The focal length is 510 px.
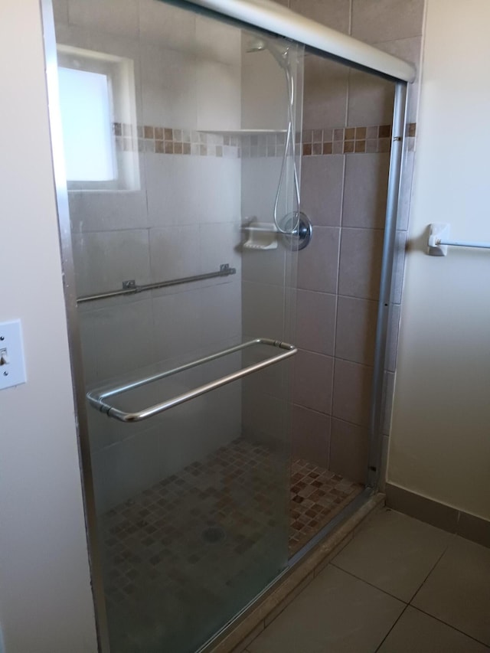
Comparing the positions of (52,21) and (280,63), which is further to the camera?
(280,63)

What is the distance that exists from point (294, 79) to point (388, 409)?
123 cm

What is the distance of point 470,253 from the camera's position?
5.45 feet

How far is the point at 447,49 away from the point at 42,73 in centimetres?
132

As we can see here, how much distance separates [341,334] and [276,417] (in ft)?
1.64

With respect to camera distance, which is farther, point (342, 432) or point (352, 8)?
point (342, 432)

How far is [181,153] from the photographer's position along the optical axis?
150 centimetres

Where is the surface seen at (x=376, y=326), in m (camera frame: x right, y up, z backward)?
(0.50, 0.00, -1.92)

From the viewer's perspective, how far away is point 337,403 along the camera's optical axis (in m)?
2.12

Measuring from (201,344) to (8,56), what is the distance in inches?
37.3

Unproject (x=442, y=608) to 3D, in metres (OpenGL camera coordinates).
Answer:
(0.61, -0.87, -1.57)

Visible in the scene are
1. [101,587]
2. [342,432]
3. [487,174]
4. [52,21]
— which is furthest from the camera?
[342,432]

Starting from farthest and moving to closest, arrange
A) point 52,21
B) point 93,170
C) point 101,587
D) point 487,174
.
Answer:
point 487,174, point 93,170, point 101,587, point 52,21

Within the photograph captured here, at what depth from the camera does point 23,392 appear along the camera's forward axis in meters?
0.85

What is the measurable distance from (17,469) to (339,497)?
1453 millimetres

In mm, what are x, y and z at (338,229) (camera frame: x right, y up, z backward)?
(360, 373, -1945)

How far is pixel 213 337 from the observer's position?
159cm

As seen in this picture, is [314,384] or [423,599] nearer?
[423,599]

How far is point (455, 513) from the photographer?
1.88 m

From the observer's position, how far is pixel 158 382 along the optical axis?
138 cm

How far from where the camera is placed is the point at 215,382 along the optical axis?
130 cm

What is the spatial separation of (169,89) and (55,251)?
818mm

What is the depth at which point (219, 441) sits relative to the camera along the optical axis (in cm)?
169
